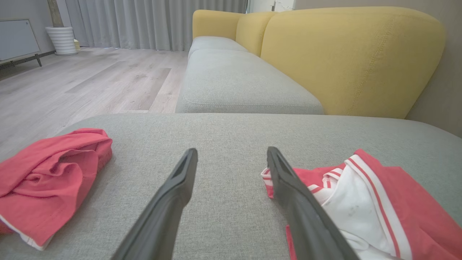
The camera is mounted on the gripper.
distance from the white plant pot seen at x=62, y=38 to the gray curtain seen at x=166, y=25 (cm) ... 158.9
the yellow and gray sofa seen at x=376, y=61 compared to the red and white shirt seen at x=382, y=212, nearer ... red and white shirt
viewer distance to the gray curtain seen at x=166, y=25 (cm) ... 314.0
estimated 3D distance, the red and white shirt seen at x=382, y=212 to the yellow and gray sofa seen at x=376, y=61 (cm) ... 58.0
